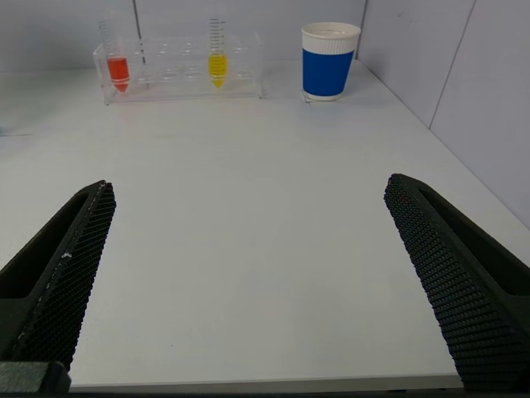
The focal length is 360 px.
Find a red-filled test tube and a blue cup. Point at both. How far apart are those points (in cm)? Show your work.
Red-filled test tube: at (117, 65), depth ≈ 51.6 cm
Blue cup: at (331, 37), depth ≈ 45.4 cm
Offset across the image ≈ 28.9 cm
Depth offset = 51.6 − 45.4 = 6.2 cm
Total distance = √(offset across the image² + depth offset²) = √(28.9² + 6.2²) = 29.6 cm
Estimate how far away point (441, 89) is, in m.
0.41
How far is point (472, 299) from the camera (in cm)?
8.0
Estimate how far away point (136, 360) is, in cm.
22.1
